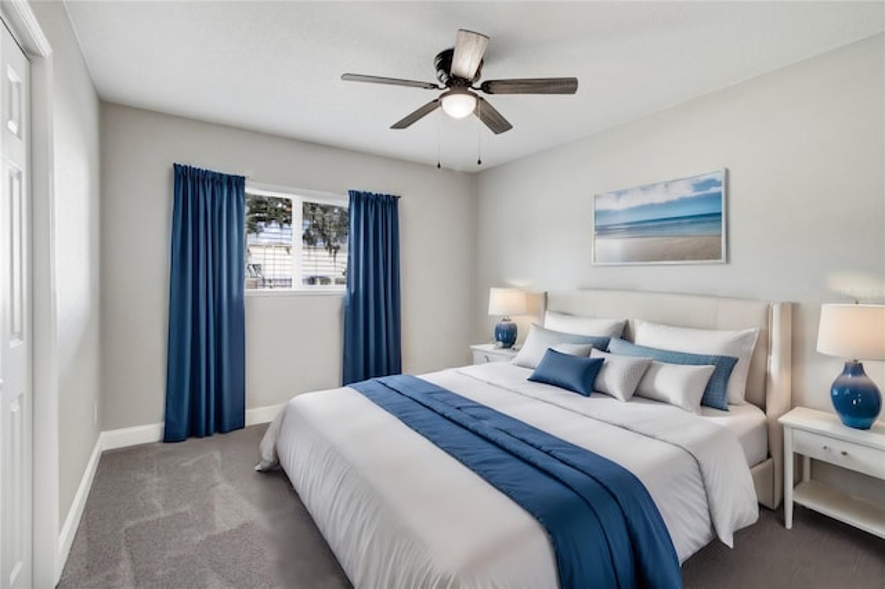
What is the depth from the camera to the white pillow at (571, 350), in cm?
308.1
